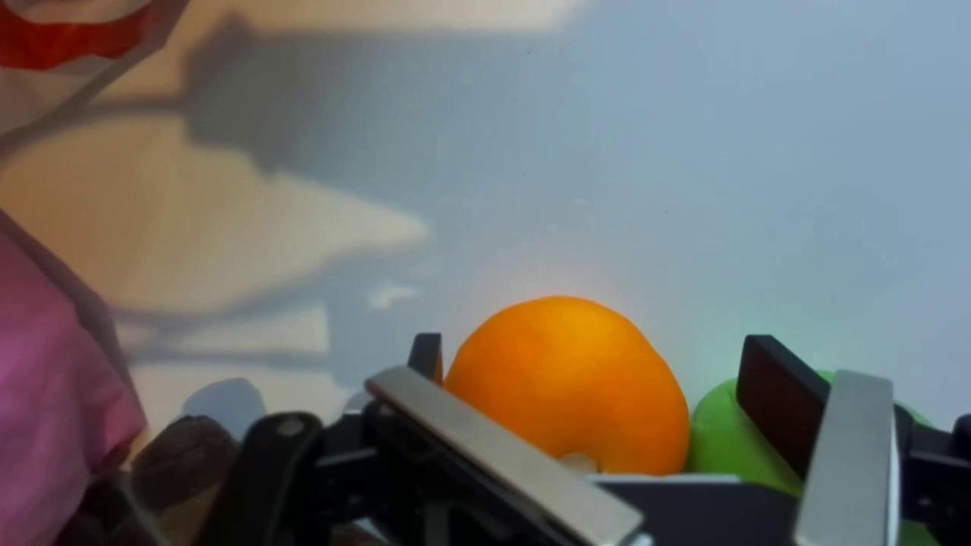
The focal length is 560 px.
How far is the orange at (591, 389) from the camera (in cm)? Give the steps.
Actual size ≈ 7.8 cm
Endpoints: (484, 322), (687, 449)
Size in the image = √((687 - 484)² + (449 - 322)²) = 239 px
Distance = focal length · actual size / size in the image = 560 · 7.8 / 239 = 18.3 cm
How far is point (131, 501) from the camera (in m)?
0.21
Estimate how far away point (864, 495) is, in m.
0.08
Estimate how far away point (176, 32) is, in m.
0.17
